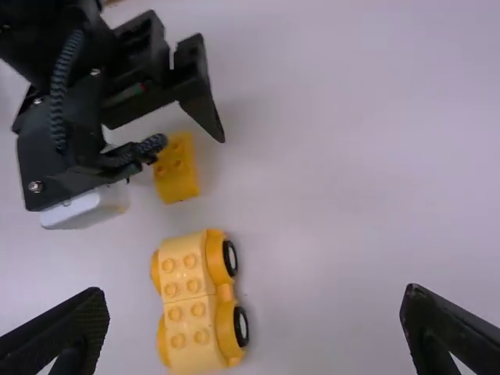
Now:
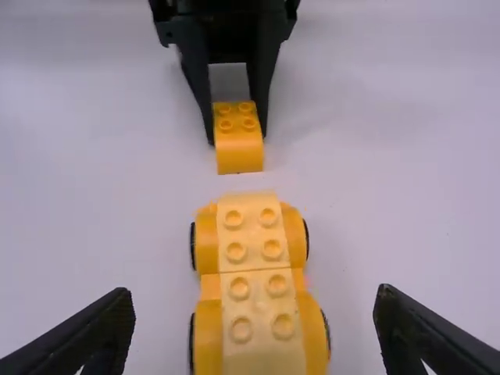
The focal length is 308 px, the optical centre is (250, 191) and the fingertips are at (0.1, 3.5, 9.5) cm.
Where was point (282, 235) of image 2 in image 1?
[200, 272]
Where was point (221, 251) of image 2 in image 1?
[162, 289]
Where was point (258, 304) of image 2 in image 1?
[186, 324]
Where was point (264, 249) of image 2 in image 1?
[187, 286]
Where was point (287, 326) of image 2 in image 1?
[204, 335]
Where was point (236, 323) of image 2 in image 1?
[173, 338]
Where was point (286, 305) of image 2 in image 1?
[203, 322]
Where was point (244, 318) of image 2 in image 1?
[178, 334]
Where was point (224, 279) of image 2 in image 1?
[166, 308]
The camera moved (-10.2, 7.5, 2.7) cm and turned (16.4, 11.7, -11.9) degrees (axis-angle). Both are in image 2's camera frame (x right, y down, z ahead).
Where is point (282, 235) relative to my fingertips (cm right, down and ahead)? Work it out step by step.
In image 1: (200, 272)
Lens distortion: small
With the camera's turn undone = (200, 272) rotated by (-16.4, -11.7, 11.9) degrees = (91, 364)
Parallax in x = 91 − 282 = -191 px
Pixels from centre = 91 − 250 = -159 px
Depth = (focal length × move right − pixels from centre × move ahead) / parallax = (308 × (-10.2) − (-159) × 2.7) / (-191) = (-3141.6 − (-429.3)) / (-191) = -2712.3 / (-191) = 14.2 cm
Right of the camera = (x − centre x) × depth / focal length = (282 − 250) × 14.2 / 308 = 1.5 cm
Down from the camera = (y − centre y) × depth / focal length = (235 − 191) × 14.2 / 308 = 2.0 cm
Offset = (right, down, depth) − fingertips = (1.5, 2.0, 14.2) − (0.1, 3.5, 9.5) = (1.4, -1.5, 4.7) cm
Between the fingers? no
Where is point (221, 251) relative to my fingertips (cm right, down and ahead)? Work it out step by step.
In image 1: (162, 289)
Lens distortion: small
With the camera's turn undone = (162, 289) rotated by (-16.4, -11.7, 11.9) degrees = (34, 381)
Parallax in x = 34 − 221 = -187 px
Pixels from centre = 34 − 250 = -216 px
Depth = (focal length × move right − pixels from centre × move ahead) / parallax = (308 × (-10.2) − (-216) × 2.7) / (-187) = (-3141.6 − (-583.2)) / (-187) = -2558.4 / (-187) = 13.7 cm
Right of the camera = (x − centre x) × depth / focal length = (221 − 250) × 13.7 / 308 = -1.3 cm
Down from the camera = (y − centre y) × depth / focal length = (251 − 191) × 13.7 / 308 = 2.7 cm
Offset = (right, down, depth) − fingertips = (-1.3, 2.7, 13.7) − (0.1, 3.5, 9.5) = (-1.4, -0.8, 4.2) cm
Between the fingers? no
